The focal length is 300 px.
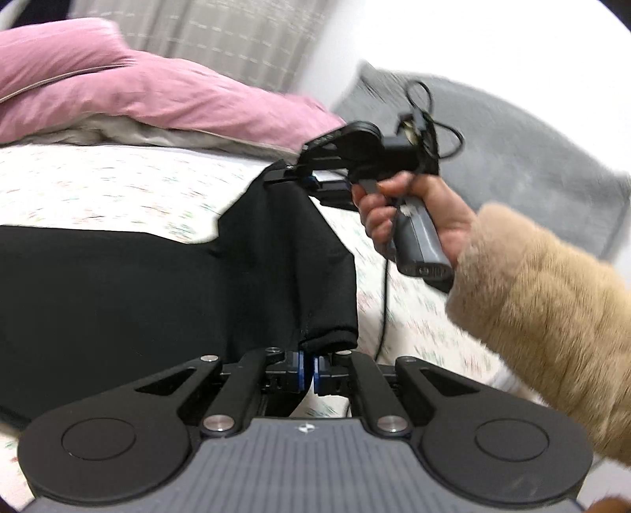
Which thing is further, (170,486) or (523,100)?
(523,100)

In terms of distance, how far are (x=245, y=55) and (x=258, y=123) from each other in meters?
1.620

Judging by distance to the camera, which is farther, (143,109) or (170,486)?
(143,109)

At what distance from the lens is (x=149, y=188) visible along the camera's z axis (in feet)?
1.408

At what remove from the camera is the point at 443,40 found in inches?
42.81

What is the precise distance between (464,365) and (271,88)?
2369 millimetres

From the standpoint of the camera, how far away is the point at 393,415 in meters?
0.060

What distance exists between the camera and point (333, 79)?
5.914 ft

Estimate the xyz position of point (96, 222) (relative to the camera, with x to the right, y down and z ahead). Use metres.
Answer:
(-0.282, -0.059, 0.305)

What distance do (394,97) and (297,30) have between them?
1286mm

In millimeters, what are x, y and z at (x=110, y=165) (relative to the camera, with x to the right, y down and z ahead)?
(-392, -202, 446)

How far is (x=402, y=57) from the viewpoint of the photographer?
131.8 cm

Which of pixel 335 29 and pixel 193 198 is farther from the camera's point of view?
pixel 335 29

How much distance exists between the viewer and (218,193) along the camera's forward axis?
50.8 cm

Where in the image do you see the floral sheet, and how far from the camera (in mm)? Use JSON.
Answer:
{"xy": [118, 185], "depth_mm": 401}

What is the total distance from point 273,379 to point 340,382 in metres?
0.024

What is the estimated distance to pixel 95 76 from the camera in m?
0.427

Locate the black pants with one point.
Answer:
[165,284]

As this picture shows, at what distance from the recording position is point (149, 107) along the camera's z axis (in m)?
0.542
